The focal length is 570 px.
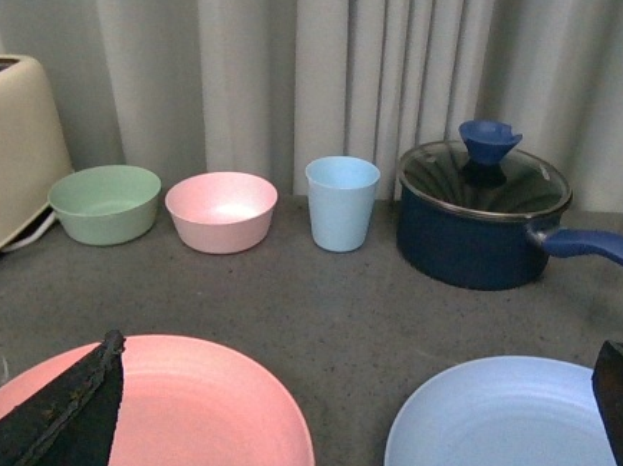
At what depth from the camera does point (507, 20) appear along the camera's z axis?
60.5 centimetres

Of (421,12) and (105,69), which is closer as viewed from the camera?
(421,12)

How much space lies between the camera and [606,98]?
2.086 ft

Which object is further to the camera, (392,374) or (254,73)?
(254,73)

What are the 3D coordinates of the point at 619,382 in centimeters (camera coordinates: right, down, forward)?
(5.0, 2.4, 9.3)

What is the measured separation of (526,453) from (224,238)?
33.0 cm

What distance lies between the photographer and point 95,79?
2.200ft

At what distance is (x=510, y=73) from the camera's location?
63.6cm

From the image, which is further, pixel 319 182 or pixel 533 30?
pixel 533 30

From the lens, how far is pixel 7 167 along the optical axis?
21.98 inches

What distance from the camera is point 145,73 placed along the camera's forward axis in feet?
2.107

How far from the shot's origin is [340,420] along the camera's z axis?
40.9 cm

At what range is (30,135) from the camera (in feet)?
1.937

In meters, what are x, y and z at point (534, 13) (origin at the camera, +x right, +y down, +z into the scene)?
(0.232, -0.229, 0.593)

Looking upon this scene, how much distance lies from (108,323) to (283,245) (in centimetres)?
19.5

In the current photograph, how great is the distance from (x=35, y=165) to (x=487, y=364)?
490 mm

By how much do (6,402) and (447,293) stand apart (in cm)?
37.5
